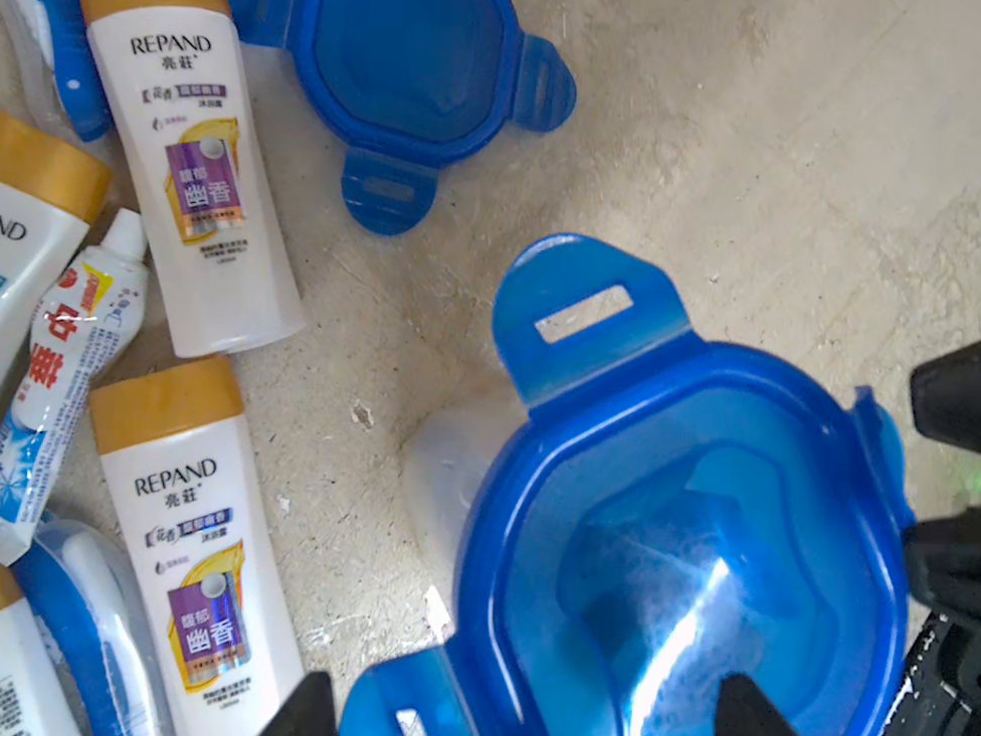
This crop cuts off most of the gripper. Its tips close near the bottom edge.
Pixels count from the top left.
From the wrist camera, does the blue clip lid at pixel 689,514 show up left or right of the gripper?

Right for the blue clip lid at pixel 689,514.

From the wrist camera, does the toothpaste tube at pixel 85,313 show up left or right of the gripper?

Left for the toothpaste tube at pixel 85,313.

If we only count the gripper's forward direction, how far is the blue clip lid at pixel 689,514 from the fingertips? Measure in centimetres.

Approximately 2.8 cm.

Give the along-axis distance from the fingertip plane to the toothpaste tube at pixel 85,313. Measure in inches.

Estimated 5.0 in.

